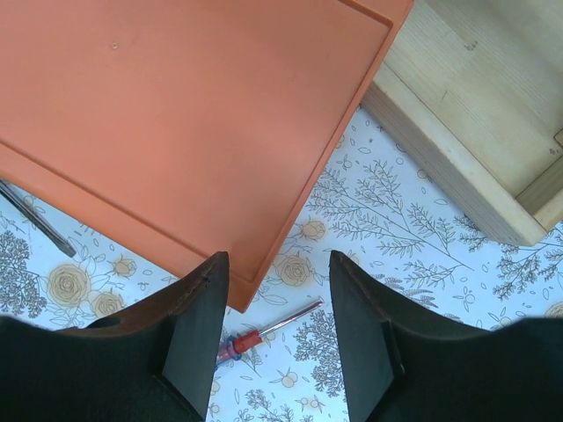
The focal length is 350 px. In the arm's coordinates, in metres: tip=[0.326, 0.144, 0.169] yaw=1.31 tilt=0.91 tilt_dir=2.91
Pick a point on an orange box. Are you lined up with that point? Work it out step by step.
Orange box: at (179, 123)
Where the gripper would land if lowered straight down: (279, 257)
Gap right in the picture ≈ -0.048 m
Gap up in the picture ≈ 0.063 m
Picture right, in the arm's axes = (cos(yaw), sin(yaw)) = (cos(1.31), sin(1.31)) = (0.258, 0.966)
Picture up, in the arm's axes = (-sin(yaw), cos(yaw)) = (-0.966, 0.258)
Move = gap right · picture right + gap up · picture up = -0.048 · (0.258, 0.966) + 0.063 · (-0.966, 0.258) = (-0.073, -0.030) m
New position = tip + move = (0.326, 0.144) + (-0.073, -0.030) = (0.253, 0.114) m
Length of the move = √((-0.073)² + (-0.030)²) = 0.079 m
Lined up (within 0.02 m)? 0.079 ≥ 0.02, so no
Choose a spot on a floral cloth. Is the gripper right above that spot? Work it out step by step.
Floral cloth: at (374, 207)
Where the gripper would land if lowered straight down: (279, 257)
Gap right in the picture ≈ 0.075 m
Gap up in the picture ≈ 0.032 m
Picture right, in the arm's axes = (cos(yaw), sin(yaw)) = (cos(1.31), sin(1.31)) = (0.258, 0.966)
Picture up, in the arm's axes = (-sin(yaw), cos(yaw)) = (-0.966, 0.258)
Move = gap right · picture right + gap up · picture up = 0.075 · (0.258, 0.966) + 0.032 · (-0.966, 0.258) = (-0.012, 0.081) m
New position = tip + move = (0.326, 0.144) + (-0.012, 0.081) = (0.314, 0.225) m
Length of the move = √((-0.012)² + 0.081²) = 0.082 m
Lined up (within 0.02 m)? 0.082 ≥ 0.02, so no
